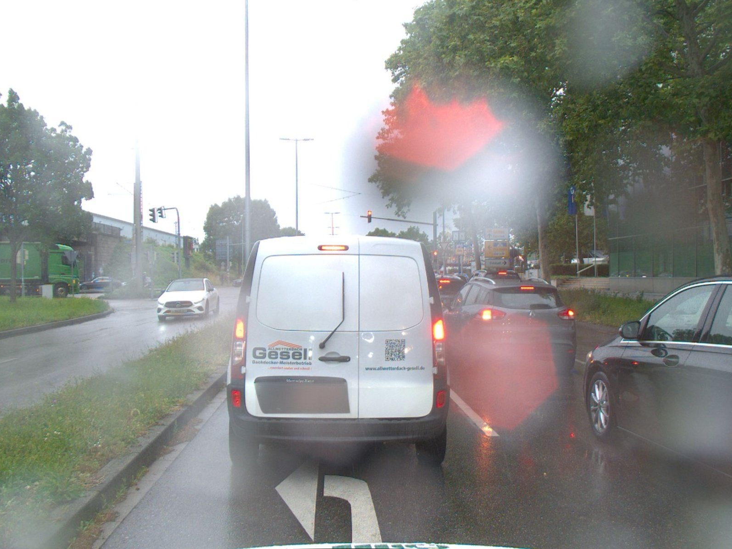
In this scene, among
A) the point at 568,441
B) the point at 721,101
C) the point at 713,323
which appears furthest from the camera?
the point at 721,101

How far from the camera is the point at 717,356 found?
16.9ft

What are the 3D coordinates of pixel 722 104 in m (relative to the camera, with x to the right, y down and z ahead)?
(8.79, -3.99, 18.39)

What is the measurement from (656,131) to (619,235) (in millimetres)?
32159

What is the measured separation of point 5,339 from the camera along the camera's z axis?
2092 cm

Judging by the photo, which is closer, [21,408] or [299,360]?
[299,360]

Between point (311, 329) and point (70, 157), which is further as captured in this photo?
point (70, 157)

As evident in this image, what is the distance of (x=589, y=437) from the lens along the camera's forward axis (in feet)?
36.3

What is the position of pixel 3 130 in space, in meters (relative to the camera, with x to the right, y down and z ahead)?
(-14.91, -5.64, 30.10)

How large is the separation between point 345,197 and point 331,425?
1598 mm

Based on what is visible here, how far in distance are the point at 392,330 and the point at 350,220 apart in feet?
2.76

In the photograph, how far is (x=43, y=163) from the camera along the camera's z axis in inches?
1179

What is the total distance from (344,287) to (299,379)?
73cm

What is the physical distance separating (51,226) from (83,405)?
2534cm

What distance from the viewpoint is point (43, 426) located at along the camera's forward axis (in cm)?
623

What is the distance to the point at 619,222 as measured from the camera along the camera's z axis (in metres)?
48.8

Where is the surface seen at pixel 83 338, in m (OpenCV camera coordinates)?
(-7.51, 1.64, 19.55)

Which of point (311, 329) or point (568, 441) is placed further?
point (568, 441)

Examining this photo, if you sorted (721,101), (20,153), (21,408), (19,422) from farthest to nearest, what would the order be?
1. (20,153)
2. (721,101)
3. (21,408)
4. (19,422)

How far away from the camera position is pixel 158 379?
825 centimetres

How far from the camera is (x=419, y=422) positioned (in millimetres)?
5451

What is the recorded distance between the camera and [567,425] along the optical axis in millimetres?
11227

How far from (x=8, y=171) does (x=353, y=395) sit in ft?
100.0
